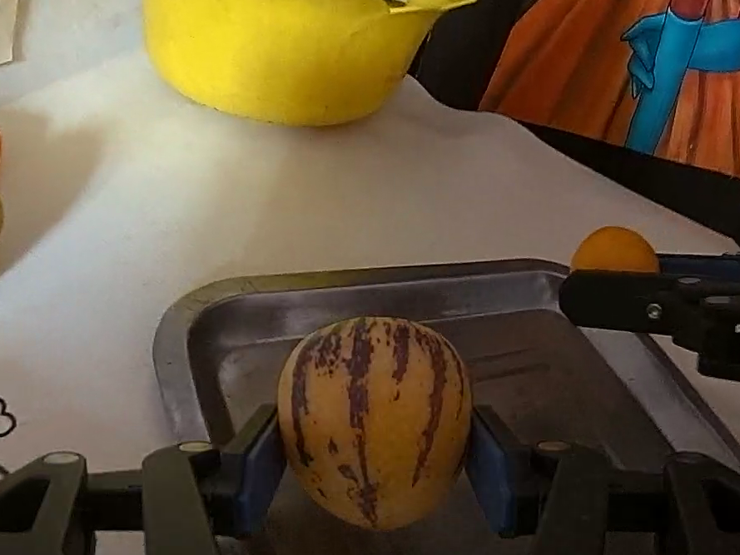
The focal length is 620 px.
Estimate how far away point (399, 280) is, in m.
0.247
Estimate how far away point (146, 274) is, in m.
0.229
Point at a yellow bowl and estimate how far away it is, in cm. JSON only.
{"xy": [269, 52], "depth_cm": 29.9}
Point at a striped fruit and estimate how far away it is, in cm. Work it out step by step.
Pixel: (370, 393)
Endpoints: (374, 317), (374, 529)
Apparent size = 529 - 317 = 212 px
Physical size ≈ 4.7 cm
Depth = focal length * physical size / apparent size = 620 * 4.7 / 212 = 13.7 cm
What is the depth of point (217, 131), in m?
0.333
